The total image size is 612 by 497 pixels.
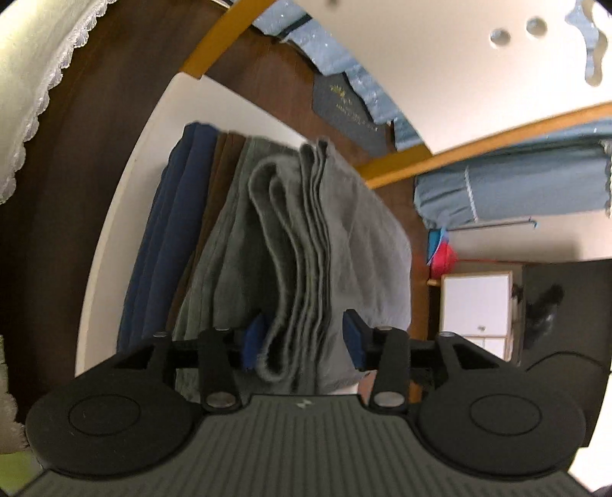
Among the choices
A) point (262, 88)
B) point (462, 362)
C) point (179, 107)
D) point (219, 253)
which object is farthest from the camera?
point (262, 88)

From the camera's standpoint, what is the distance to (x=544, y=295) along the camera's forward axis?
121.0cm

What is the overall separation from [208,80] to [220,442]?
0.34m

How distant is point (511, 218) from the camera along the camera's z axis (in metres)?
1.42

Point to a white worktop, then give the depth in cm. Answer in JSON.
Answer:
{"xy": [126, 214], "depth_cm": 20.5}

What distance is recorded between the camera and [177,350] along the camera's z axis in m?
0.09

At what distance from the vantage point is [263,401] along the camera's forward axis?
6.0 centimetres

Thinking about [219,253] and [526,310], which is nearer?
[219,253]

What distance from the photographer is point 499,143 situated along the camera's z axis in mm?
331

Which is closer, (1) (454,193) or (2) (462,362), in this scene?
(2) (462,362)

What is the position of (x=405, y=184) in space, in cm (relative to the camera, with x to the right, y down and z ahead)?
(57.6, -39.4, 155.1)

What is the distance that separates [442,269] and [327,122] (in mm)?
1161

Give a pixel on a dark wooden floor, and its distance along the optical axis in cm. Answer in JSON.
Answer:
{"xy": [69, 184], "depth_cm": 44.5}

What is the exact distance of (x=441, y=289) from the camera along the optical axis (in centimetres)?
159.1

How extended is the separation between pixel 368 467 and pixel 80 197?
2.222 feet

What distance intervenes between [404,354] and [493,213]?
1.71m

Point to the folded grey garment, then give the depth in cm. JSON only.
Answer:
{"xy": [306, 237], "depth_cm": 13.5}

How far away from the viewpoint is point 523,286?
1.32 metres

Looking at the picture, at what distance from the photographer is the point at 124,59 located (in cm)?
50.7

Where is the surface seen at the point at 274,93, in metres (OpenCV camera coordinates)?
(-0.107, -0.545, 0.865)
